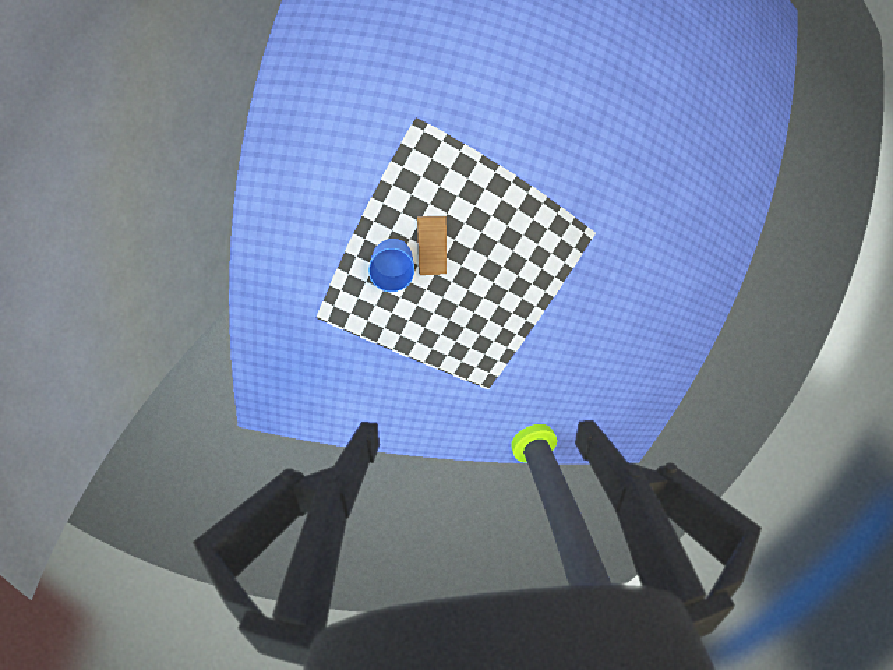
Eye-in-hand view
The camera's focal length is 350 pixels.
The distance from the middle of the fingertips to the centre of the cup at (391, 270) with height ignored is 1.8 inches.
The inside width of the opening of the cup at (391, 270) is 2.0 inches.
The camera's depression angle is 61°.
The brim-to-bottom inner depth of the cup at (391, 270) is 2.1 inches.
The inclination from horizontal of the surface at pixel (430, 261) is 0°.
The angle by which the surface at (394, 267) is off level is 1°.
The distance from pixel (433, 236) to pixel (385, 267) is 3.0 inches.
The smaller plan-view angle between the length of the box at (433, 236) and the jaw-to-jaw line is 90°.
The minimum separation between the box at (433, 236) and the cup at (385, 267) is 0.3 inches.
